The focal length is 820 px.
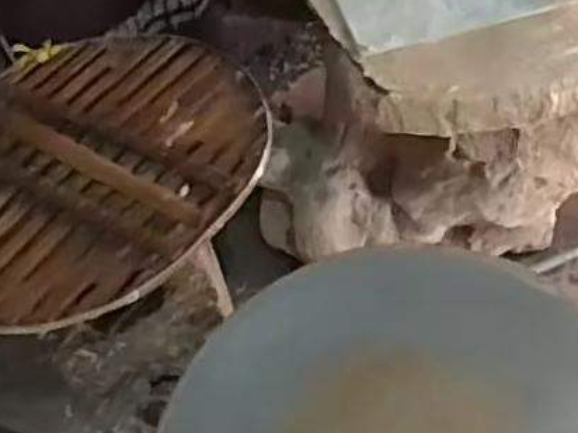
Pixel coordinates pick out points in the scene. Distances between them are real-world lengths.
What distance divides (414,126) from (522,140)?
365 millimetres

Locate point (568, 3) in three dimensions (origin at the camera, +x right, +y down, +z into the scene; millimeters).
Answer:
(357, -272, 1002)

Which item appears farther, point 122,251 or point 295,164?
point 295,164

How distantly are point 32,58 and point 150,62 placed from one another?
0.156 metres

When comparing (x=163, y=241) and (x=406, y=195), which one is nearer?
(x=163, y=241)

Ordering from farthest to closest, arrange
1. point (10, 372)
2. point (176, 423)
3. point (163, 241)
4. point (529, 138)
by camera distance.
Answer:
point (10, 372) > point (529, 138) > point (163, 241) > point (176, 423)

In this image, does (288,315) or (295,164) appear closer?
(288,315)

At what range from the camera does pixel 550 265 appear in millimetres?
1633

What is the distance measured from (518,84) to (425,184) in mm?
405

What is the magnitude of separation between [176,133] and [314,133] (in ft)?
2.019

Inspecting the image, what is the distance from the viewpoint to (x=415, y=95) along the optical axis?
0.961m

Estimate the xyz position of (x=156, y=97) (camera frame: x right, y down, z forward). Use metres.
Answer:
(-0.146, -0.133, 0.906)

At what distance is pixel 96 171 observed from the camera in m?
0.848

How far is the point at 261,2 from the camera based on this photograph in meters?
2.216

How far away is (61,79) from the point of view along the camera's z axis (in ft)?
3.188

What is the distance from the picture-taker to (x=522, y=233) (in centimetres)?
158.4

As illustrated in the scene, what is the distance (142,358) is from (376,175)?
21.84 inches

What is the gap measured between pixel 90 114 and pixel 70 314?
0.259 metres

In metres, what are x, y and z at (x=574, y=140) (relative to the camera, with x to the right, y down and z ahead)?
(0.461, -0.122, 1.283)

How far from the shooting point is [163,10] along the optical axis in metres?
1.391

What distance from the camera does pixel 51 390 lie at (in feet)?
5.257

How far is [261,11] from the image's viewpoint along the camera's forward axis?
7.315 ft

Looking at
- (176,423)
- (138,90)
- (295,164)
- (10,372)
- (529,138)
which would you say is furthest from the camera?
(10,372)
